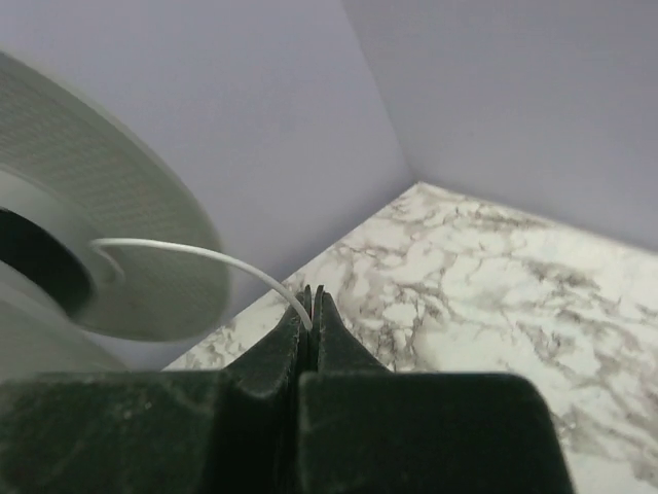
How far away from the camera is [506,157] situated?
60.1 centimetres

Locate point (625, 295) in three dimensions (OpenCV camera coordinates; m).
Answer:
(0.331, 0.052, 0.449)

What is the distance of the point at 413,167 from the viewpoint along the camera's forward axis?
854mm

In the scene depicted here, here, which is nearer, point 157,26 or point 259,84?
point 157,26

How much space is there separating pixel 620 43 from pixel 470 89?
217 mm

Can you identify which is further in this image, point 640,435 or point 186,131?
point 186,131

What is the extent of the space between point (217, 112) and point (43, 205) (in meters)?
0.557

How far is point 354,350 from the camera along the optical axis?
92mm

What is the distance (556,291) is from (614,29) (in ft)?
0.934

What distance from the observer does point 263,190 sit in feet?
2.464

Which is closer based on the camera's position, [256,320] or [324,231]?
[256,320]

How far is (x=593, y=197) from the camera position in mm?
509

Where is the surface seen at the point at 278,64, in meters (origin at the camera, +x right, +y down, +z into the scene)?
(-0.092, -0.317, 0.689)

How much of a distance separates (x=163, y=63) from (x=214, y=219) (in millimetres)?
263

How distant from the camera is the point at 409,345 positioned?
531 millimetres

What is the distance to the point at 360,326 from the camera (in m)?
0.599

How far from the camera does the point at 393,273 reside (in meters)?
0.660
